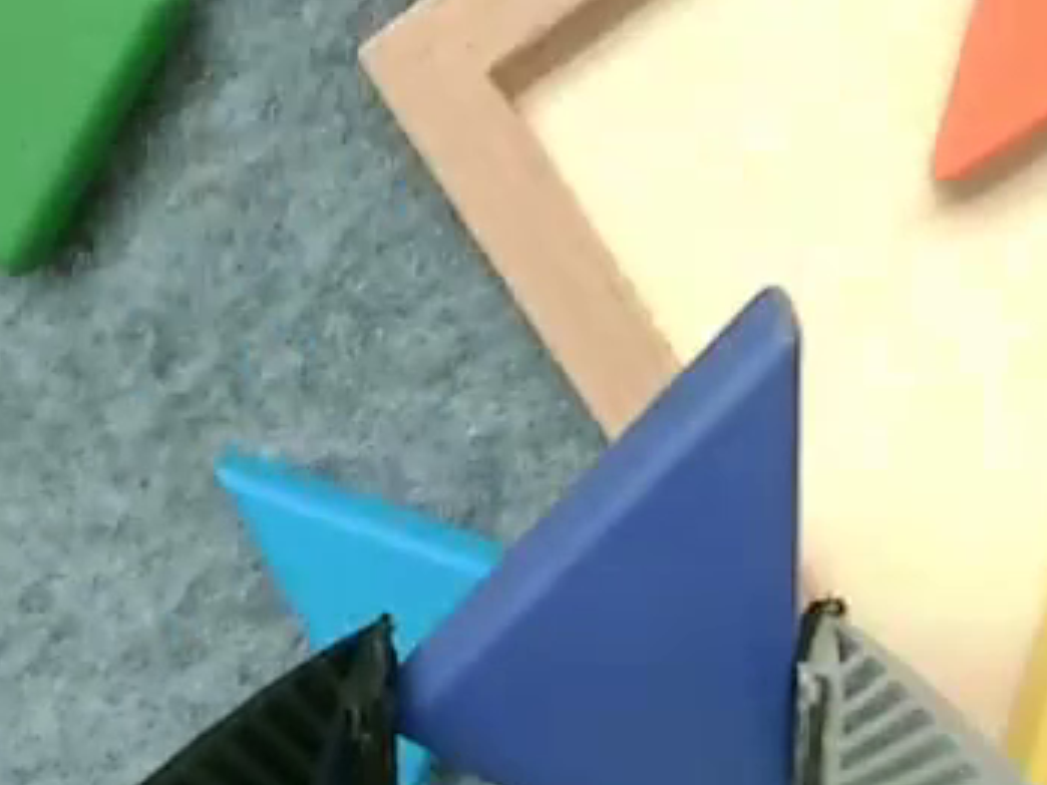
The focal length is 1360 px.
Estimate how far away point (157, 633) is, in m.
0.171
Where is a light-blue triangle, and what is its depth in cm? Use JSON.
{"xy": [353, 557], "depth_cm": 15.5}
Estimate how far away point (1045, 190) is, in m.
0.146
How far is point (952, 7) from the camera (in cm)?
14.1
